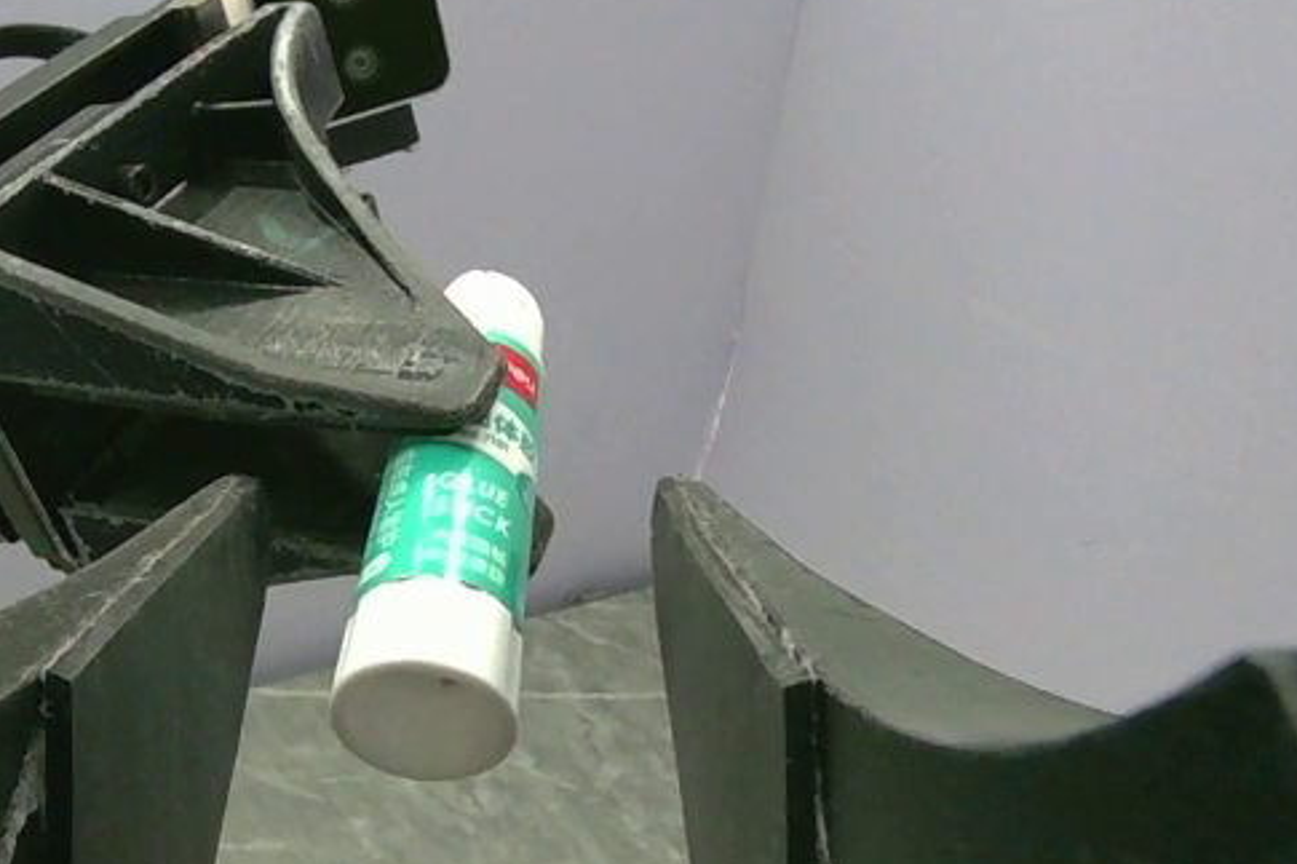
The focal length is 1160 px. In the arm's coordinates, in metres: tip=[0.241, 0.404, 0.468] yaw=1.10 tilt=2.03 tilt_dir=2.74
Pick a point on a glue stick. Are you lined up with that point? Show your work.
Glue stick: pixel (426, 659)
Spot straight below the gripper: (462, 506)
Error right in the picture ≈ -0.002 m
Error up in the picture ≈ -0.033 m
Picture right, in the arm's axes = (cos(yaw), sin(yaw)) = (cos(1.10), sin(1.10)) = (0.454, 0.891)
Picture up, in the arm's axes = (-sin(yaw), cos(yaw)) = (-0.891, 0.454)
Move = error right · picture right + error up · picture up = -0.002 · (0.454, 0.891) + (-0.033) · (-0.891, 0.454) = (0.028, -0.017) m
New position = tip + move = (0.241, 0.404) + (0.028, -0.017) = (0.269, 0.387) m
Distance to move = √(0.028² + (-0.017)²) = 0.033 m
Lined up (within 0.02 m)? 0.033 ≥ 0.02, so no
